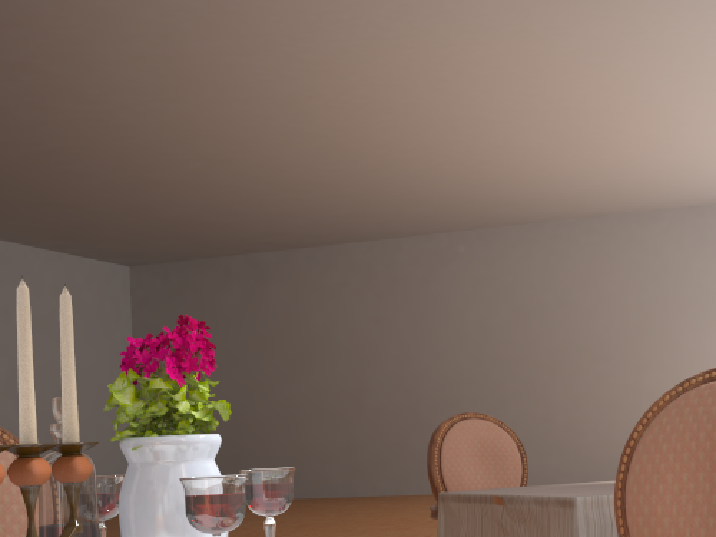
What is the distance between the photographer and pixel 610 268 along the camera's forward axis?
60.9 ft

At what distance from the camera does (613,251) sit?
732 inches

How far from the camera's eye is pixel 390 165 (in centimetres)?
1472

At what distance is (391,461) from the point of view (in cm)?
1950

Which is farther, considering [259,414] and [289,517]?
[259,414]

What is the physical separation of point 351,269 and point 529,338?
10.1 feet

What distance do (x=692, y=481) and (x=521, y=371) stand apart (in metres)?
17.2

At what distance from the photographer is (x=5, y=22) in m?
9.45

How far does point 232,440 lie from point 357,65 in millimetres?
10887

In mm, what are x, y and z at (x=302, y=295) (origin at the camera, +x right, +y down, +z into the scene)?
(-879, 442, 20367)

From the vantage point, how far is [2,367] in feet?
59.6

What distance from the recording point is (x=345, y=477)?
64.8 feet

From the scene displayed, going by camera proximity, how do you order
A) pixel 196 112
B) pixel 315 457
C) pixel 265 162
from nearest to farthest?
pixel 196 112 < pixel 265 162 < pixel 315 457

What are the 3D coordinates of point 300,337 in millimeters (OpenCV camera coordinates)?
(-926, 1102, 20308)

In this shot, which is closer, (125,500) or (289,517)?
(125,500)

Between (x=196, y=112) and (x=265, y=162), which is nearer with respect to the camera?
(x=196, y=112)

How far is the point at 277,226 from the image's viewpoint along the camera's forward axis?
1842 cm

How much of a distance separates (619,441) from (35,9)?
1170 cm

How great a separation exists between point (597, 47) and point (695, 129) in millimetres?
3403

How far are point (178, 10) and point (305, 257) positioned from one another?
11.2 metres

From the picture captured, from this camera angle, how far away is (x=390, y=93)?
463 inches

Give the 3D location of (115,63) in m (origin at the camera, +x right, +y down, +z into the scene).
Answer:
(-1.96, -1.64, 10.53)

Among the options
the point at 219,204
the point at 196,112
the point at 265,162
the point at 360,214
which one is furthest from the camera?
the point at 360,214
